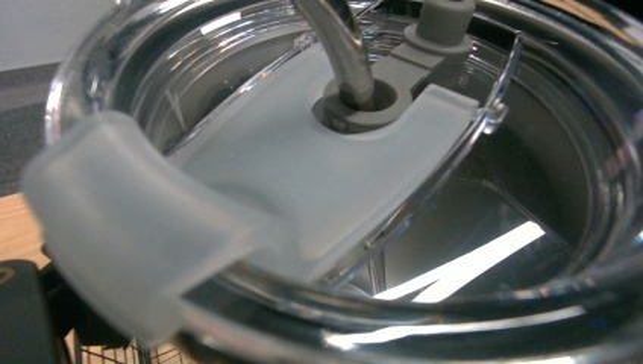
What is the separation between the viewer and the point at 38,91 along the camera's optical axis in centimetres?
130.0

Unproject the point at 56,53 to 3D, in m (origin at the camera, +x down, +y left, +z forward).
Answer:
(-0.518, 1.068, 1.317)

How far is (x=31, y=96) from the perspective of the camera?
50.43 inches

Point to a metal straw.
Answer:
(337,46)

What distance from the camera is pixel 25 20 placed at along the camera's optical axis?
1204 millimetres

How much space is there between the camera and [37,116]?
3.977 ft

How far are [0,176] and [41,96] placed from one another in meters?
0.417

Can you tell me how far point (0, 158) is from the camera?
1079 millimetres

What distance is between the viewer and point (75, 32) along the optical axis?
1.297 meters

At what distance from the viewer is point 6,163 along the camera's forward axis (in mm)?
1068

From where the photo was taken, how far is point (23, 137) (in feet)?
3.756

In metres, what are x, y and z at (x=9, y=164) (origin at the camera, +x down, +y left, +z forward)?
(-0.058, 1.016, 1.066)
